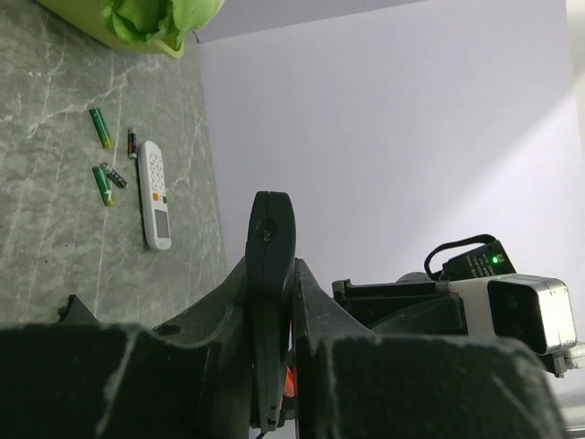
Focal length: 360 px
Is the strip of image to the left of the white remote seen at (153, 189) narrower than the strip to its right?
Options: no | yes
yes
Would the battery seen at (119, 180) be on the left or right hand side of a person looking over the camera's shoulder?
Options: left | right
left
If the camera pans steadily, which direction, right or left, makes the battery seen at (119, 180) drop out of view soonest?
Options: left | right
right
If something struck the white remote seen at (153, 189) on its left as seen in the photo, would the white remote seen at (153, 189) move toward the middle or the edge of the frame?
Options: the middle | the edge
the middle
